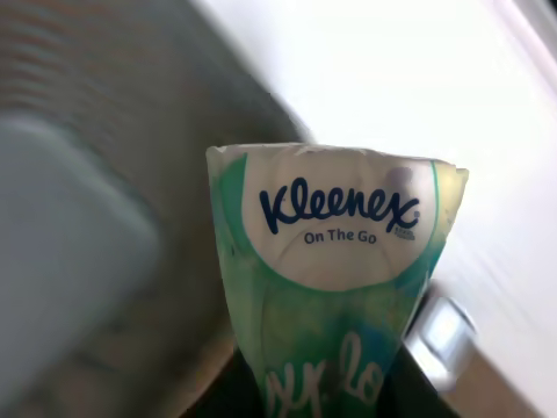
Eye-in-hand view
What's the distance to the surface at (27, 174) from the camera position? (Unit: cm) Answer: 38.9 centimetres
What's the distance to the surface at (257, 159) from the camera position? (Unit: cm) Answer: 6.9 centimetres
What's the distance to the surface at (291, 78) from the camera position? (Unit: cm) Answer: 53.9 centimetres
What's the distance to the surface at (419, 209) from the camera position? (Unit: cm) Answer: 6.7 centimetres
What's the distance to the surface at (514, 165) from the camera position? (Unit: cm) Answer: 45.3 centimetres
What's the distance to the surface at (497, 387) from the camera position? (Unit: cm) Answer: 68.8 centimetres
